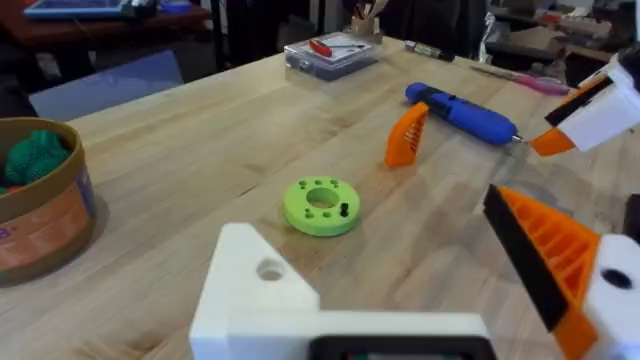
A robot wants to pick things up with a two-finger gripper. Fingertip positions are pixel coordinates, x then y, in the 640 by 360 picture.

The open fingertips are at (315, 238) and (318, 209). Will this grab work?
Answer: Yes

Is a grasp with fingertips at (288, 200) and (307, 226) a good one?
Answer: No

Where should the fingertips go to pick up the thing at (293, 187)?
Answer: [[320, 244], [322, 207]]

